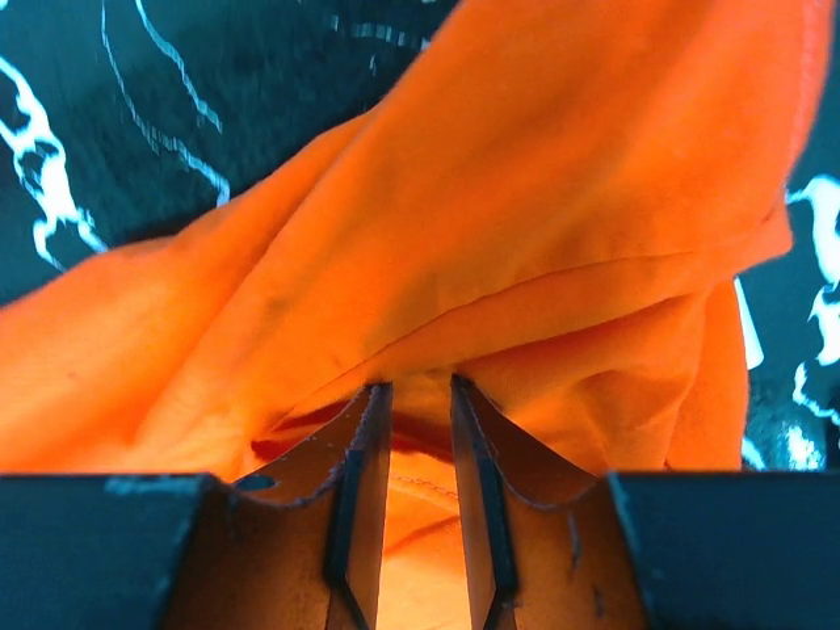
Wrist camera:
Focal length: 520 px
How far does the orange cloth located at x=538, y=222 sit to either side of the jaws? Roughly is fine.

Right by 28 mm

How far away along the pointing direction is the orange cloth from the gripper fingertips? Roughly is fine.

13 mm

